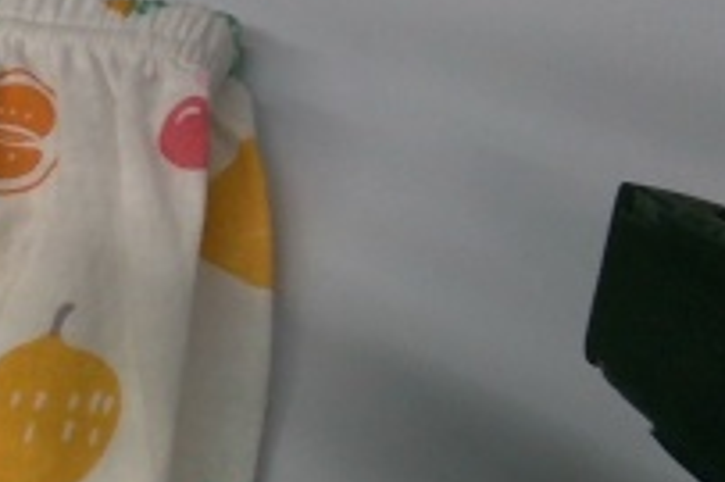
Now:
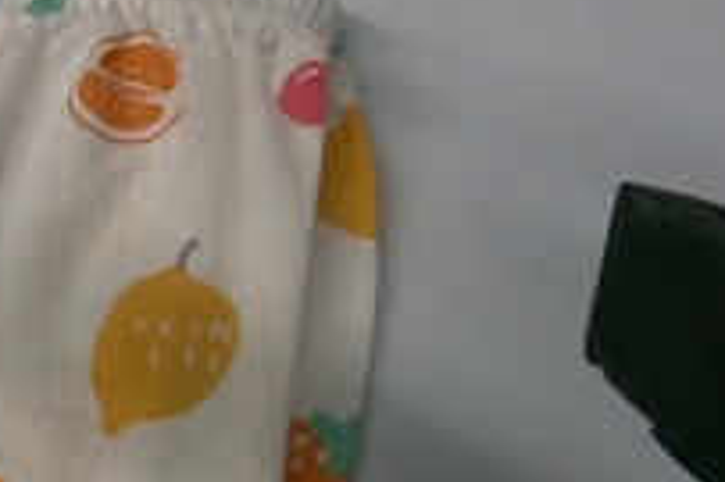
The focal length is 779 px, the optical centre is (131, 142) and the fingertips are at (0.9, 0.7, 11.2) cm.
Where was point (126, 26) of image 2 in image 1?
[0, 65]
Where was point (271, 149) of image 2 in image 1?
[150, 199]
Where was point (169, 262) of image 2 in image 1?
[43, 328]
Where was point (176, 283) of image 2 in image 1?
[51, 352]
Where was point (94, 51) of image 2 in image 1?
out of view
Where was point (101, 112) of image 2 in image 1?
out of view
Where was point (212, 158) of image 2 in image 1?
[87, 211]
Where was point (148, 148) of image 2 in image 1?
[26, 198]
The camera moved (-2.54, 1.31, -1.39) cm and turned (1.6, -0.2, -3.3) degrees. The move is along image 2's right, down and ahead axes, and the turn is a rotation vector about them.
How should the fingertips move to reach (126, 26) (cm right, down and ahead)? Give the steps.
Match in image 1: (0, 65)
Lens distortion: small
Corrected for the turn = (0, 65) rotated by (-1.6, 0.2, 3.3) degrees = (7, 80)
Disparity in x = 7 - 126 = -119 px
Pixels from centre = 7 - 131 = -124 px
Depth = (focal length × move right - pixels from centre × move ahead) / disparity = (779 × (-2.54) - (-124) × (-1.39)) / (-119) = (-1978.66 - 172.36) / (-119) = -2151.02 / (-119) = 18.1 cm
Right of the camera = (x - centre x) × depth / focal length = (126 - 131) × 18.1 / 779 = -0.1 cm
Down from the camera = (y - centre y) × depth / focal length = (26 - 142) × 18.1 / 779 = -2.7 cm
Offset = (right, down, depth) - fingertips = (-0.1, -2.7, 18.1) - (0.9, 0.7, 11.2) = (-1.0, -3.4, 6.9) cm
Between the fingers? no
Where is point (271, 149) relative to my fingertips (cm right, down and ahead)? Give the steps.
Match in image 1: (150, 199)
Lens distortion: small
Corrected for the turn = (150, 199) rotated by (-1.6, 0.2, 3.3) degrees = (149, 222)
Disparity in x = 149 - 271 = -122 px
Pixels from centre = 149 - 131 = 18 px
Depth = (focal length × move right - pixels from centre × move ahead) / disparity = (779 × (-2.54) - 18 × (-1.39)) / (-122) = (-1978.66 - (-25.02)) / (-122) = -1953.64 / (-122) = 16.0 cm
Right of the camera = (x - centre x) × depth / focal length = (271 - 131) × 16.0 / 779 = 2.9 cm
Down from the camera = (y - centre y) × depth / focal length = (149 - 142) × 16.0 / 779 = 0.1 cm
Offset = (right, down, depth) - fingertips = (2.9, 0.1, 16.0) - (0.9, 0.7, 11.2) = (2.0, -0.6, 4.8) cm
Between the fingers? no
